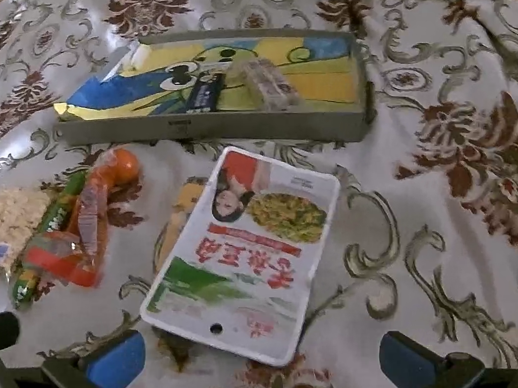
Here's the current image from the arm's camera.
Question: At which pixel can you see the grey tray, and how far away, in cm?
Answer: (x=258, y=126), 35 cm

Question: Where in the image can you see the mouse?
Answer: I don't see the mouse anywhere in the frame.

